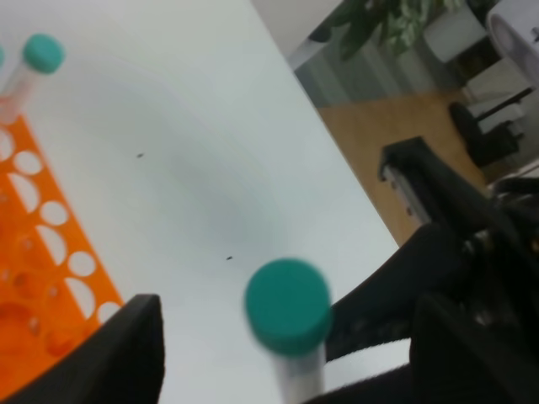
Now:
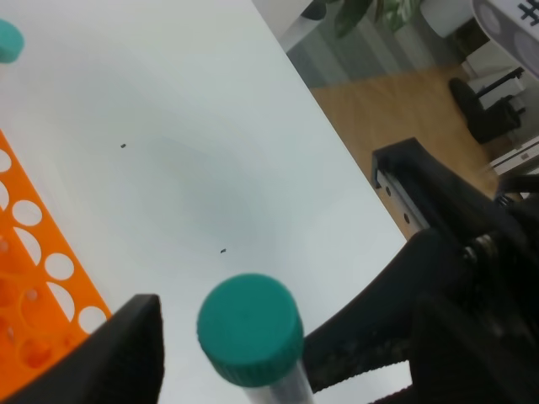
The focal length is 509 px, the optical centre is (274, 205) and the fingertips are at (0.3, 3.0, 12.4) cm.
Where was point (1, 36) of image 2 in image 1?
[43, 49]
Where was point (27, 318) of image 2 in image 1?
[50, 310]
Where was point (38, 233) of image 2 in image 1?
[64, 232]
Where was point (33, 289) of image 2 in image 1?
[54, 286]
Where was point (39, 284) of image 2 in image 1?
[61, 280]
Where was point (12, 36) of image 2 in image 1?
[53, 49]
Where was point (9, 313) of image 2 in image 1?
[33, 305]
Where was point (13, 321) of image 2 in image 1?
[38, 313]
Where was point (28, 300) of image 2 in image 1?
[50, 294]
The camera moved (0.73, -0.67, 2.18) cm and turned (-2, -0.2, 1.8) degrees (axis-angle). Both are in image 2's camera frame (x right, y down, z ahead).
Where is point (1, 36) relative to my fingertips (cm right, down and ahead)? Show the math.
In image 1: (43, 49)
Lens distortion: small
Corrected for the turn = (43, 49) rotated by (2, 0.2, -1.8) degrees = (37, 37)
Parallax in x = 37 - 1 = 36 px
Pixels from centre = 37 - 274 = -237 px
Depth = (focal length * move right - pixels from centre * move ahead) / parallax = (509 * 0.73 - (-237) * 2.18) / 36 = (371.57 - (-516.66)) / 36 = 888.23 / 36 = 24.7 cm
Right of the camera ≈ -13.1 cm
Down from the camera ≈ -8.1 cm
Offset = (right, down, depth) - fingertips = (-13.1, -8.1, 24.7) - (0.3, 3.0, 12.4) = (-13.4, -11.1, 12.3) cm
Between the fingers? no
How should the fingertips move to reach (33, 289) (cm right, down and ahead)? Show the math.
In image 1: (54, 286)
Lens distortion: small
Corrected for the turn = (54, 286) rotated by (2, 0.2, -1.8) degrees = (60, 275)
Parallax in x = 60 - 33 = 27 px
Pixels from centre = 60 - 274 = -214 px
Depth = (focal length * move right - pixels from centre * move ahead) / parallax = (509 * 0.73 - (-214) * 2.18) / 27 = (371.57 - (-466.52)) / 27 = 838.09 / 27 = 31.0 cm
Right of the camera ≈ -14.5 cm
Down from the camera ≈ 5.1 cm
Offset = (right, down, depth) - fingertips = (-14.5, 5.1, 31.0) - (0.3, 3.0, 12.4) = (-14.8, 2.1, 18.6) cm
Between the fingers? no
